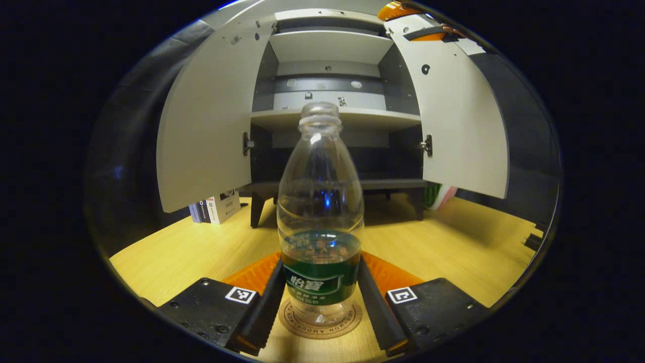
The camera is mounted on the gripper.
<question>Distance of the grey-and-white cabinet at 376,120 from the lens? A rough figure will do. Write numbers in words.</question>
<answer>Forty centimetres</answer>
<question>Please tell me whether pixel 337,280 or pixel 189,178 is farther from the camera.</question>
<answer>Pixel 189,178</answer>
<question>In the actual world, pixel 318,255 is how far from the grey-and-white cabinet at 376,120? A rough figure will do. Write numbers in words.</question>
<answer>Forty-three centimetres</answer>
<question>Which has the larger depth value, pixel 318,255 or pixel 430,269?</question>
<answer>Pixel 430,269</answer>
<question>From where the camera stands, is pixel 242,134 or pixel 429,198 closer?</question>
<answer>Pixel 242,134</answer>
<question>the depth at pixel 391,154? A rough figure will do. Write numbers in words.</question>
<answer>Fifty-seven centimetres</answer>
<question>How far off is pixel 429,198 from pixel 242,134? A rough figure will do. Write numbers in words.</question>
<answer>Sixty centimetres</answer>
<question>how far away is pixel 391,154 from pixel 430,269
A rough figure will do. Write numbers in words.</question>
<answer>Forty-eight centimetres</answer>
